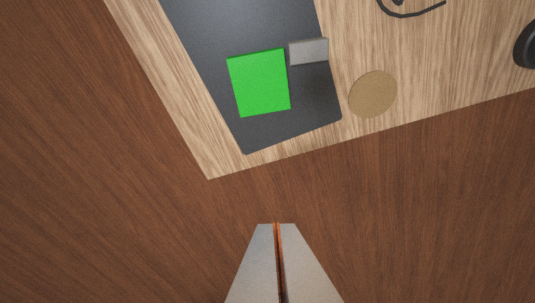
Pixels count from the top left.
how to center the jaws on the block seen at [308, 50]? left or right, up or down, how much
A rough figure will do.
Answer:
Right: 7 centimetres, then up: 6 centimetres
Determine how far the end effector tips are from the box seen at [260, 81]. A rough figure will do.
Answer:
Approximately 29 centimetres
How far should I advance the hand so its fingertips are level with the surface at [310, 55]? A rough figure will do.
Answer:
Approximately 29 centimetres
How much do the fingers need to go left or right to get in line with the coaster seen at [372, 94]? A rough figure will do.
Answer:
Right: 20 centimetres
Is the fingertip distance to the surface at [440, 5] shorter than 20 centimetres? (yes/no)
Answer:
No
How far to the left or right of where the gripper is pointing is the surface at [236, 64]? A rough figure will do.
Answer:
Left: 4 centimetres
